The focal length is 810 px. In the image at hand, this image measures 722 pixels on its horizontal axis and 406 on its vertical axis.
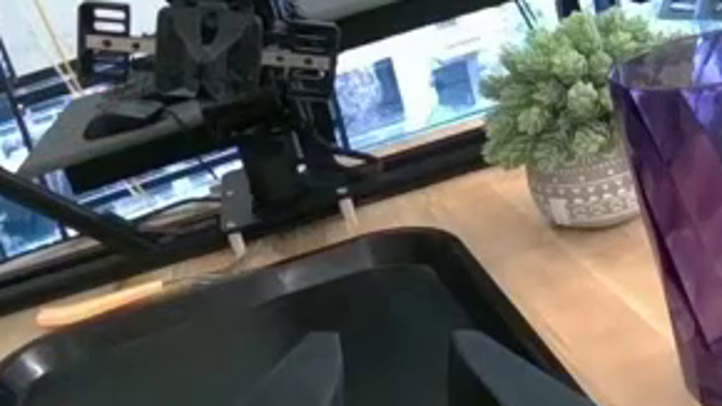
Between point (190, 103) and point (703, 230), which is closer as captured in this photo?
point (703, 230)

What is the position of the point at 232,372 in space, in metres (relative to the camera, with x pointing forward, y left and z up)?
(0.525, 0.084, -0.111)

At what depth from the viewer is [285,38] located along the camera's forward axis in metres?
0.585

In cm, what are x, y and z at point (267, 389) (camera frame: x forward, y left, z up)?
(8.4, 1.0, -2.0)

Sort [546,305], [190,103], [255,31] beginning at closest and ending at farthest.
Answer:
1. [546,305]
2. [255,31]
3. [190,103]

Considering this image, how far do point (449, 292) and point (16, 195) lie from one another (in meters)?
0.413

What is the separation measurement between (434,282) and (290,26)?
0.685ft

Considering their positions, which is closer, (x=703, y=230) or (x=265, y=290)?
(x=703, y=230)

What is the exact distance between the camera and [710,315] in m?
0.350

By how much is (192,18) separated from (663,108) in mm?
339

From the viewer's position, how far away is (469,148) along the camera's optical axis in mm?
803

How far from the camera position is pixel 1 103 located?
11.403 ft

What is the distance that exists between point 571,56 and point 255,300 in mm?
289

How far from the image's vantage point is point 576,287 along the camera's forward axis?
0.514m

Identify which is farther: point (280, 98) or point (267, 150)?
point (267, 150)

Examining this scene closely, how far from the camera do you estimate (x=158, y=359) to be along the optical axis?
1.868 ft

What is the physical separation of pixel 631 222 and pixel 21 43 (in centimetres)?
331.7

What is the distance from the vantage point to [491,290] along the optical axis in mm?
494

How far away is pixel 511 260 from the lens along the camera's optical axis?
0.577 m

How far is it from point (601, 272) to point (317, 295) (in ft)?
0.671

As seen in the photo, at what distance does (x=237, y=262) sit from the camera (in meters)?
0.716

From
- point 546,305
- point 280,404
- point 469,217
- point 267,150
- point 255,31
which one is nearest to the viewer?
point 280,404

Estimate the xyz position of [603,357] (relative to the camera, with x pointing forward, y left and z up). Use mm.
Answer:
(436, -130, -83)
